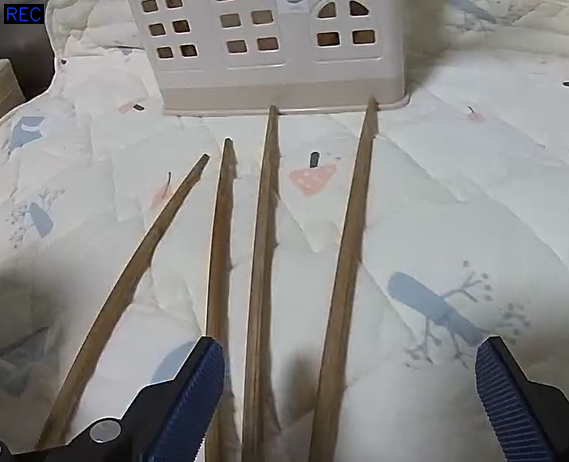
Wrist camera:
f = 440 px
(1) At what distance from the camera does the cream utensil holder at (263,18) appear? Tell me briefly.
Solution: It's roughly 10.0in from the lens.
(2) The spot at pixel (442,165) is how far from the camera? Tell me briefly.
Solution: 9.1in, roughly.
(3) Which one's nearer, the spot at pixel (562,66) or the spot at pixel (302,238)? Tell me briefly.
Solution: The spot at pixel (302,238), by the look of it.
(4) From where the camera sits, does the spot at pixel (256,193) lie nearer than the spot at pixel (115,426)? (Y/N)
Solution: N
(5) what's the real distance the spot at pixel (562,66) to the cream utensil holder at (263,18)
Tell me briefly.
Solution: Straight line: 9.2in.
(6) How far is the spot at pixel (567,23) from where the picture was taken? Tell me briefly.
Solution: About 10.6in.
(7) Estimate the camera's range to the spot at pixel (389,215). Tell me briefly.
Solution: About 8.3in from the camera.
